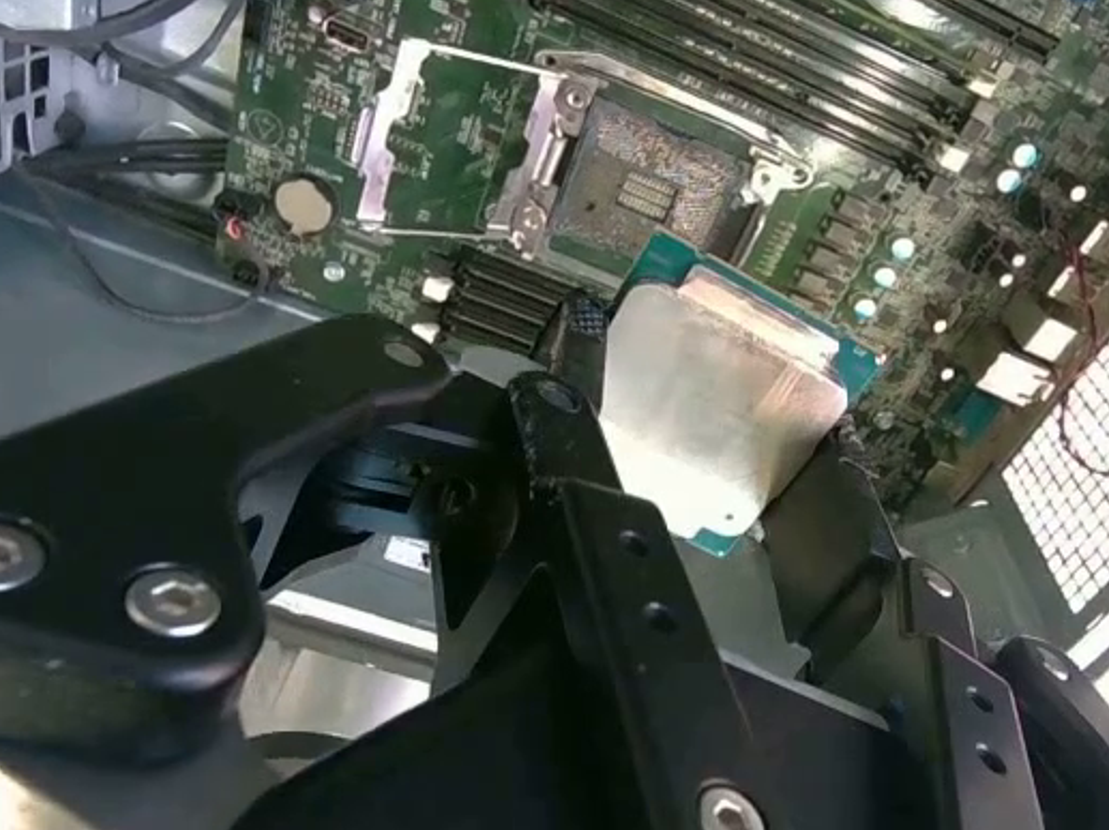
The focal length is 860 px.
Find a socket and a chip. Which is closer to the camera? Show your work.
Socket: pixel (640, 187), depth ≈ 30.1 cm
Chip: pixel (726, 402), depth ≈ 14.5 cm
Comparison: 14.5 < 30.1
Answer: chip
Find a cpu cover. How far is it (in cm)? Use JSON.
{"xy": [382, 123], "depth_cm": 24.8}
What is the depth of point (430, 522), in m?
0.105
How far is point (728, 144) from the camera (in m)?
0.292
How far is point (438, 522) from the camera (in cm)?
10.7
